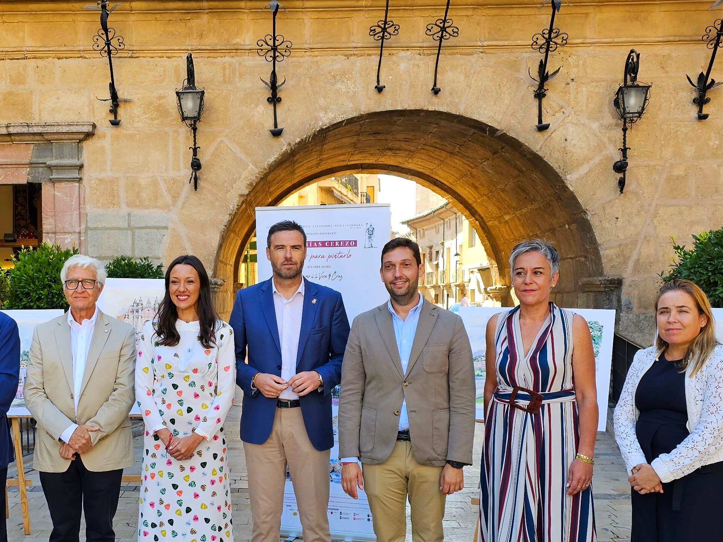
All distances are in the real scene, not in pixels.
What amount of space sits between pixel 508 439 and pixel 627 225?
894cm

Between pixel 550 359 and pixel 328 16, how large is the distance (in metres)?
9.04

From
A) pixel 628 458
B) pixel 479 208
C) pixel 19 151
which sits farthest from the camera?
pixel 479 208

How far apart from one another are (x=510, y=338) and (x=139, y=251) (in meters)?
8.55

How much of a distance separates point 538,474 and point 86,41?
9773 millimetres

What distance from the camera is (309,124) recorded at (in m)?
11.9

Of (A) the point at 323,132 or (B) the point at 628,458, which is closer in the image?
(B) the point at 628,458

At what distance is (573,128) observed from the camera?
12.3 m

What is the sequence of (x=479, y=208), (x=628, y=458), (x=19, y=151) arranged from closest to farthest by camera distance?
(x=628, y=458) → (x=19, y=151) → (x=479, y=208)

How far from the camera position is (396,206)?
170ft

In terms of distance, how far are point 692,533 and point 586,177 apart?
9.08 meters

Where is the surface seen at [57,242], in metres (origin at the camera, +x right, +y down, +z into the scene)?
(-4.20, -0.40, 11.61)

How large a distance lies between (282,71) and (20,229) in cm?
679

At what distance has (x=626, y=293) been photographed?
12.3 meters

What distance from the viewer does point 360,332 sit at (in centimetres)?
402

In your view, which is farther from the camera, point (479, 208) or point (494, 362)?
point (479, 208)

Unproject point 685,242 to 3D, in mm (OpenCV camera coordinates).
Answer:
(4117, -329, 12256)

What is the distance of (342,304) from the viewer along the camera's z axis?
14.2ft

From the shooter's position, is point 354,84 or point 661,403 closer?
point 661,403

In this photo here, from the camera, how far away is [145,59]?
11.7 metres

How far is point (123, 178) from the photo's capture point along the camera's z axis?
1159cm

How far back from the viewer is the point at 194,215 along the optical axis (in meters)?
11.7

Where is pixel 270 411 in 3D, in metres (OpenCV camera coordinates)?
(-0.44, 0.67, 4.11)
